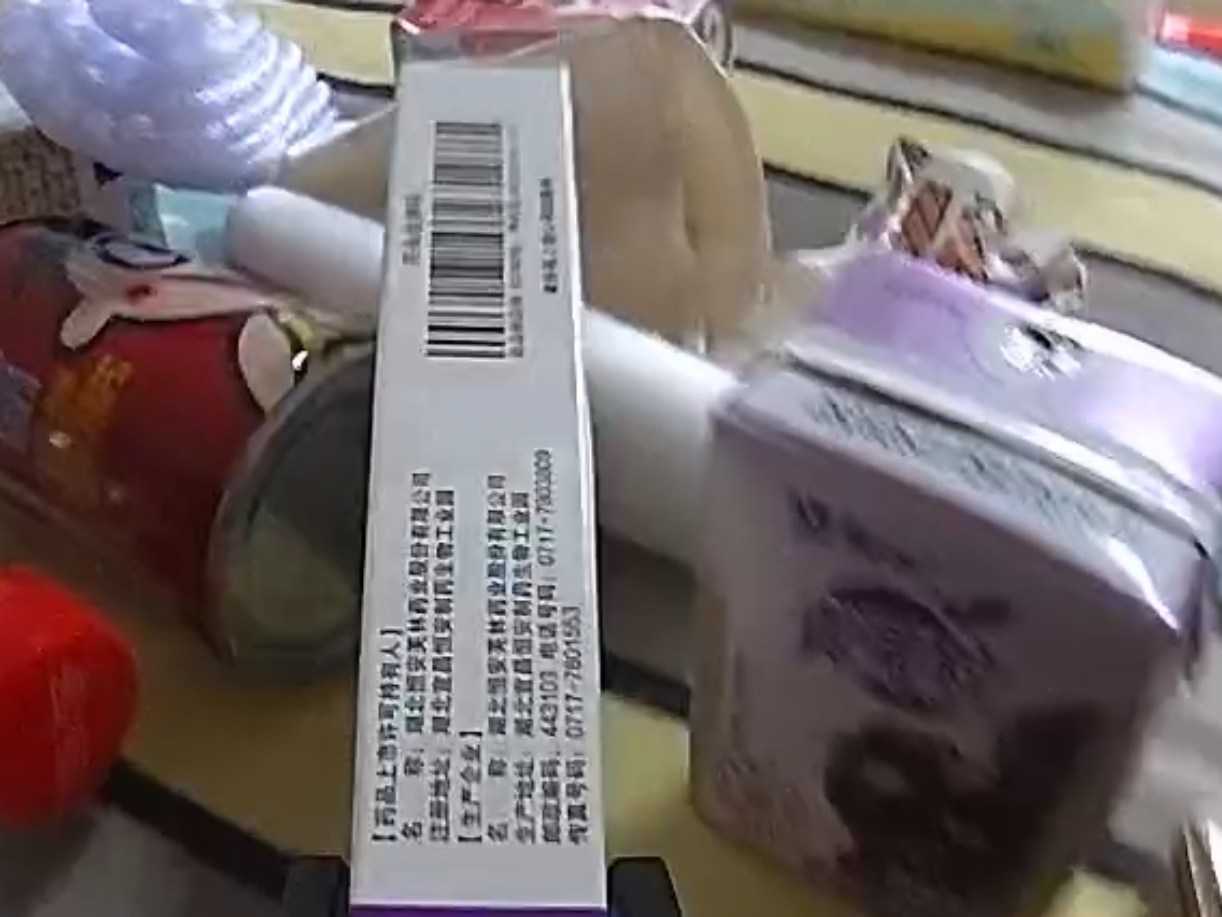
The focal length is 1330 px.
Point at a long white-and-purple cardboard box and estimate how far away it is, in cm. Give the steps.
Position in the image: (478, 524)
Opposite edges: (358, 669), (599, 669)
Apparent size = 599 - 358 = 241 px
Actual size: about 2.1 cm
Distance = focal length * actual size / apparent size = 1330 * 2.1 / 241 = 11.6 cm
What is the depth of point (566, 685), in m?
0.114
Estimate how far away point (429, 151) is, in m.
0.143
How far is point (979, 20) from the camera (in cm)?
31.9
